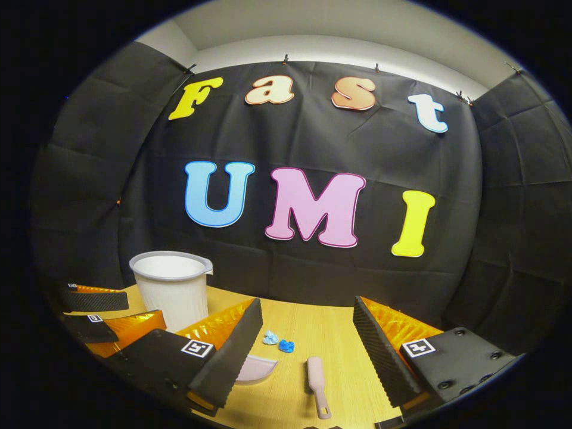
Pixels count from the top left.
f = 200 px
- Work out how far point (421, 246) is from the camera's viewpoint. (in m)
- Around 0.661 m
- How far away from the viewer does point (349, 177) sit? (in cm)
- Around 69.7 cm
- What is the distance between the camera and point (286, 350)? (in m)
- Around 0.396 m
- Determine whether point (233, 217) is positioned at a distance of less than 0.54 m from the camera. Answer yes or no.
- No
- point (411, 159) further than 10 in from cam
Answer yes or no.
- Yes
